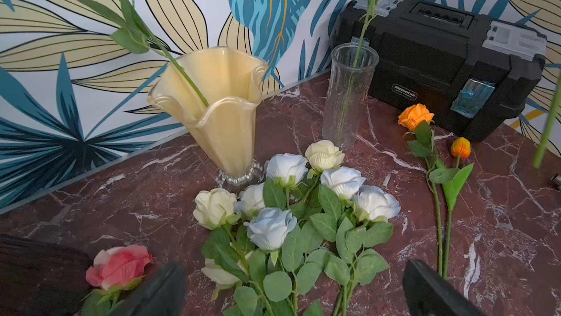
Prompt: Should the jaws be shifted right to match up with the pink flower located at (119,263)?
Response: no

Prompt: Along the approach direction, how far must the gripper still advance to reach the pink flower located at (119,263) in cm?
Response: Close to 15.7 cm.

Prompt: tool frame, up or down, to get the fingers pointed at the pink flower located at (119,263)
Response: The gripper should go down.

